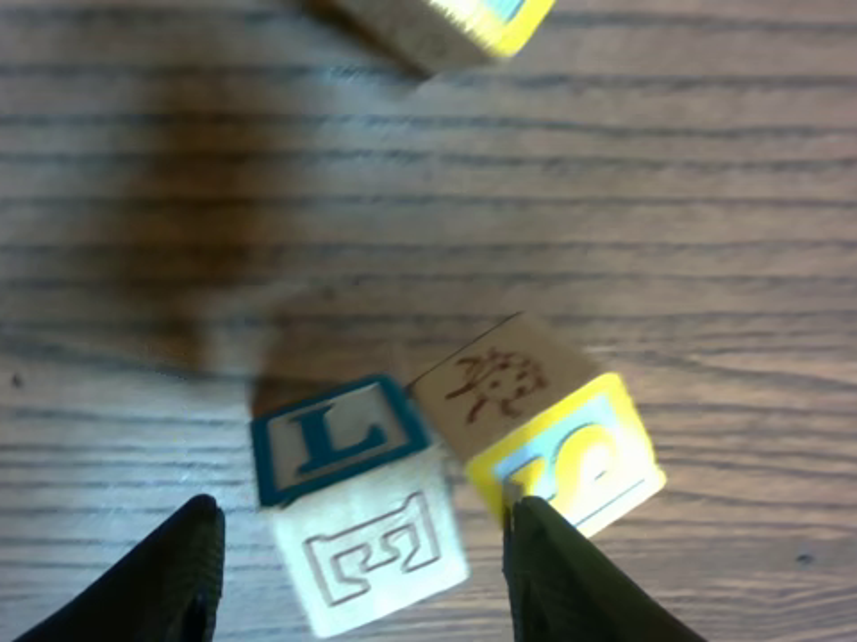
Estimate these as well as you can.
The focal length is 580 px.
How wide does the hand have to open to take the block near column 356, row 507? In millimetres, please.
28 millimetres
